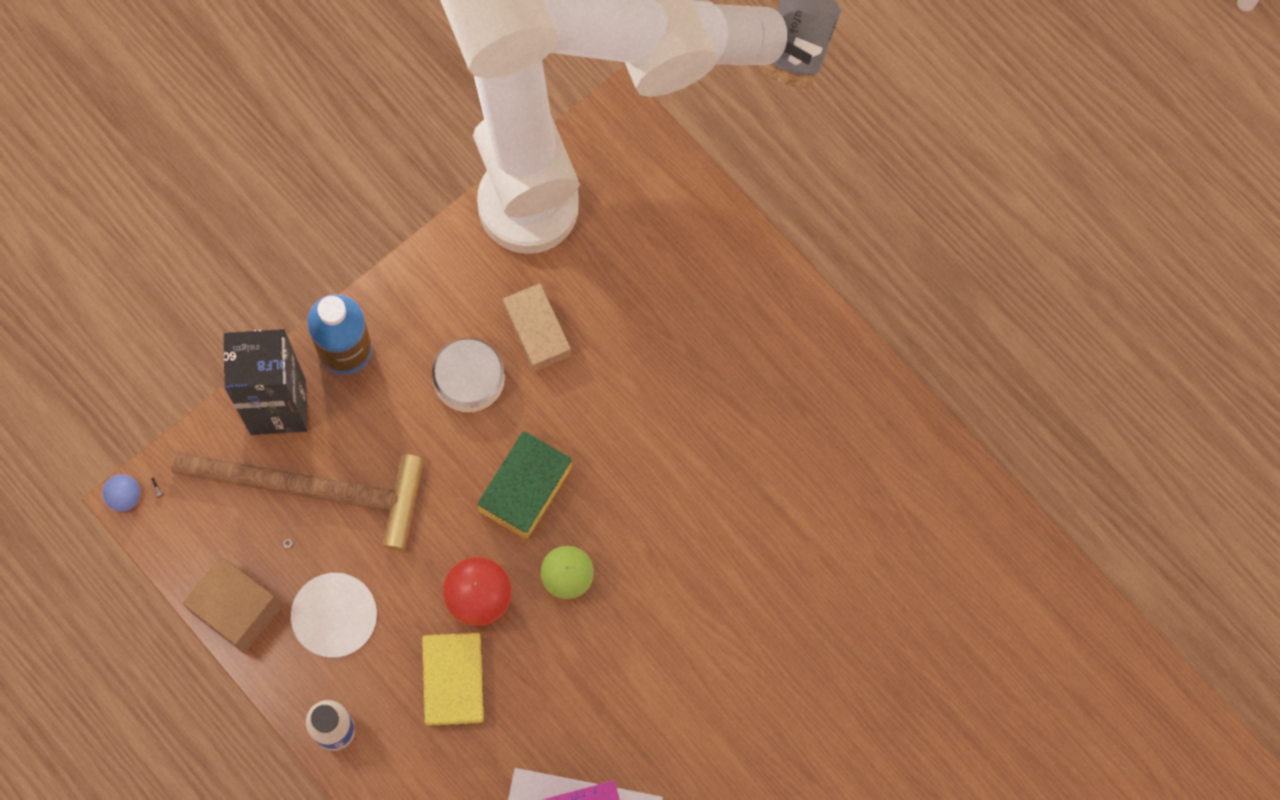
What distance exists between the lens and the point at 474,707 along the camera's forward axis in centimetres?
244.0

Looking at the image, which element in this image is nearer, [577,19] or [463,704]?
[577,19]

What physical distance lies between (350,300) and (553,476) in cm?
31.1

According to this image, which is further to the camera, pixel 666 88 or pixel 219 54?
pixel 219 54

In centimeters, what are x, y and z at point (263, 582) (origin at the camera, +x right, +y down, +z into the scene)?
(-43.8, 21.2, 249.5)

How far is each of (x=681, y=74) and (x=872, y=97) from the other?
1.15 metres

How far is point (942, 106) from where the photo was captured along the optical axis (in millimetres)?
3376

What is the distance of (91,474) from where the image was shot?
10.404ft

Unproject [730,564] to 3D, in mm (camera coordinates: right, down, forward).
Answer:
(106, 193, 2519)

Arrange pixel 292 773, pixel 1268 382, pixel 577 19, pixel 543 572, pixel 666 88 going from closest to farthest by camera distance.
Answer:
pixel 577 19 → pixel 666 88 → pixel 543 572 → pixel 292 773 → pixel 1268 382

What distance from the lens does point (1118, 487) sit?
3.22 meters

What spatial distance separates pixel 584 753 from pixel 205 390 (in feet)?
3.43

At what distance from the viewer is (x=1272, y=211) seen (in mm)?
3347

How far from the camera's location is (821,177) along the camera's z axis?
3337 mm

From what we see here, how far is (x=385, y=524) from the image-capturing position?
99.14 inches

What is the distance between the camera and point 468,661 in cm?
245.3

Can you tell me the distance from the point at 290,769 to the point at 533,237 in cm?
94.6
